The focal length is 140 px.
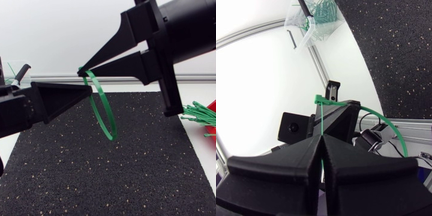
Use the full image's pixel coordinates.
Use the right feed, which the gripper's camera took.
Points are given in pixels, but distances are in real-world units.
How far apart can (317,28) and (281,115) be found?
0.509 metres

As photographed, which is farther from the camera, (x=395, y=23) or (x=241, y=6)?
(x=241, y=6)

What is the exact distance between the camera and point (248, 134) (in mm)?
670

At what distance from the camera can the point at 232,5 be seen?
368 mm

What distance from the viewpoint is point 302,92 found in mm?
796

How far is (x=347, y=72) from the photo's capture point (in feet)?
2.057

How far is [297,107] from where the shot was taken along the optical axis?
784mm

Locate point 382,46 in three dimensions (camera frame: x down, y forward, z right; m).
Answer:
(-0.196, 0.378, 0.189)

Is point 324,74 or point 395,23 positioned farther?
point 324,74

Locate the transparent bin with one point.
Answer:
[312,19]

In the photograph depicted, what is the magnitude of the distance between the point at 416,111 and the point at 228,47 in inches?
38.20

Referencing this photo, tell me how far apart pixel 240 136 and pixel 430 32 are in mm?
919

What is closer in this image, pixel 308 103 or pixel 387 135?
pixel 387 135

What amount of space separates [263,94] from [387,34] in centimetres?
66.2

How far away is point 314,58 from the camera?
79.0 centimetres

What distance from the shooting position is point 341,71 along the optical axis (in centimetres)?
67.0

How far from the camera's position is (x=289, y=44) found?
2.474ft

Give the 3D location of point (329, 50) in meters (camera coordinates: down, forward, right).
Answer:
(-0.307, 0.678, 0.027)
